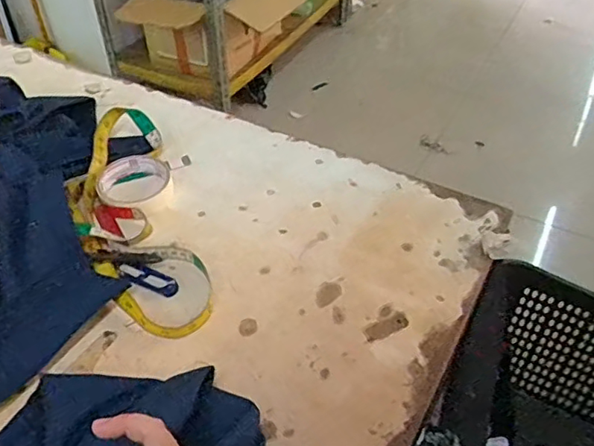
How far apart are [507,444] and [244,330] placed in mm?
294

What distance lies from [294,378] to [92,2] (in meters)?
1.776

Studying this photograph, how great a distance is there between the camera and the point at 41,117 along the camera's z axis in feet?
2.233

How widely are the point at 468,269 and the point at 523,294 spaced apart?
25.49 inches

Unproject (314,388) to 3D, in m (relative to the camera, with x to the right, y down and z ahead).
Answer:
(0.015, 0.140, 0.473)

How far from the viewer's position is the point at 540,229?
1.826 m

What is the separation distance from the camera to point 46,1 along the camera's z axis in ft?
6.505

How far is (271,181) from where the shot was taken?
25.92 inches

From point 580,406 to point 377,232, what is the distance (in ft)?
2.853

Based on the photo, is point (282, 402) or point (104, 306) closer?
point (282, 402)

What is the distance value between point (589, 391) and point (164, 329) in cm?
101.1

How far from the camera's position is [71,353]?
49.9cm

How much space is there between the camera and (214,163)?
68.7cm

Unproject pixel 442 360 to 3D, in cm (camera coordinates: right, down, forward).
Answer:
(12.6, 11.9, 48.8)

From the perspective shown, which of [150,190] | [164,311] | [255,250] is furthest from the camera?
[150,190]

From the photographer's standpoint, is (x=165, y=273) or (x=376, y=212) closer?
(x=165, y=273)

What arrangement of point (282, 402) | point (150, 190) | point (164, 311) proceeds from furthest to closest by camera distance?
1. point (150, 190)
2. point (164, 311)
3. point (282, 402)

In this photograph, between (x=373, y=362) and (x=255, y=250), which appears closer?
(x=373, y=362)

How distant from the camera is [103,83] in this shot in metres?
0.812

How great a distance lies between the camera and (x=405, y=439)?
1.454ft

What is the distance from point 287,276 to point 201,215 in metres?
0.132

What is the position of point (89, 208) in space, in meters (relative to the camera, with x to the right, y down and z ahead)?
(-0.231, -0.016, 0.620)

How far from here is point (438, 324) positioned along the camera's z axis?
1.684 feet
